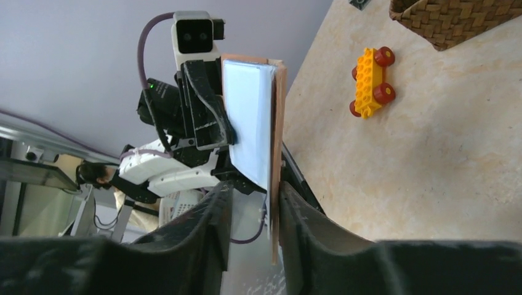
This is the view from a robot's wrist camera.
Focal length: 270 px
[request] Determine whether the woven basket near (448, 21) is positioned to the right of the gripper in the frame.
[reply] Yep.
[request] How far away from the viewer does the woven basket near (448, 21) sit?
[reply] The woven basket near (448, 21) sits about 26.5 cm away.
